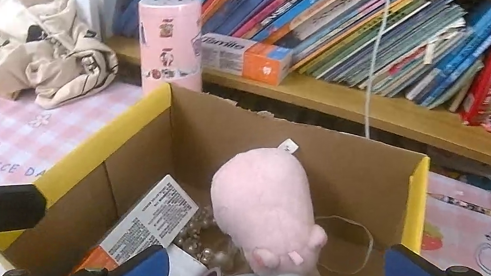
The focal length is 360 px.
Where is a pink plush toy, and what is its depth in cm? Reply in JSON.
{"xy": [264, 208], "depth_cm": 24.3}
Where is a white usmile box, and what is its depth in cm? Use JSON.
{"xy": [157, 216], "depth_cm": 26.7}
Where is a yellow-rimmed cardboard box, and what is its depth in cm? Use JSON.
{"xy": [418, 198], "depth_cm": 22.5}
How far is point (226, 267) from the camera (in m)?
0.291
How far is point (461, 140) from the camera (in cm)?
44.5
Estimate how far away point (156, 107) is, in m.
0.306
